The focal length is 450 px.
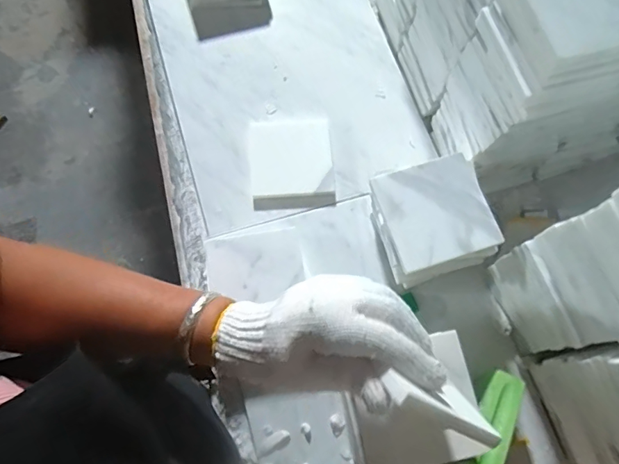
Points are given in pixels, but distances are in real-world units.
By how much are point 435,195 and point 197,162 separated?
305mm

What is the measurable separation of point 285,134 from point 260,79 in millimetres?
94

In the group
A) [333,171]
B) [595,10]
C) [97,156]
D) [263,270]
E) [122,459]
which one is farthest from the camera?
[97,156]

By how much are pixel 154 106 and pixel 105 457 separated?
0.494 m

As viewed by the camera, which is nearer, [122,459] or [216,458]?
[122,459]

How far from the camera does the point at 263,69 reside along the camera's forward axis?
621 millimetres

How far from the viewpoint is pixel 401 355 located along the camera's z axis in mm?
276

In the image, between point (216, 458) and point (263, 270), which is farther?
point (263, 270)

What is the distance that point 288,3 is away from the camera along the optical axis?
2.136 feet

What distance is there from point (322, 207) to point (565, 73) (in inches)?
11.32

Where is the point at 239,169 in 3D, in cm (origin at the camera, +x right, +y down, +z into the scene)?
(-8.9, -7.8, 57.0)

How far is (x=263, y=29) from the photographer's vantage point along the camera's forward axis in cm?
64.7

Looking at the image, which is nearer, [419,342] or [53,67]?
[419,342]

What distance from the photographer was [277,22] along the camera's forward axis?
2.127 ft

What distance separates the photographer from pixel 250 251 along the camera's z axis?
0.497m

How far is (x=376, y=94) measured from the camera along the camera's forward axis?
0.606 metres

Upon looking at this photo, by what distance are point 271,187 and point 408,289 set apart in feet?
0.675

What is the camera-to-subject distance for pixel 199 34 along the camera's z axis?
64.2cm

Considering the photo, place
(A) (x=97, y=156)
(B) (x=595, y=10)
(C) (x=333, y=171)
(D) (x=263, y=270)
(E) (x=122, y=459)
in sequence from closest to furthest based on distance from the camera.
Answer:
(E) (x=122, y=459) → (B) (x=595, y=10) → (D) (x=263, y=270) → (C) (x=333, y=171) → (A) (x=97, y=156)

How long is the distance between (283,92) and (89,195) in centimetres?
112.2

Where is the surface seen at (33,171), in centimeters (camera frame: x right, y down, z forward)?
(-89.0, -19.6, 145.6)

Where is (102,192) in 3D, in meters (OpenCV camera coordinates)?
(-0.703, -0.133, 1.533)

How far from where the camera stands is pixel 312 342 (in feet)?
0.952
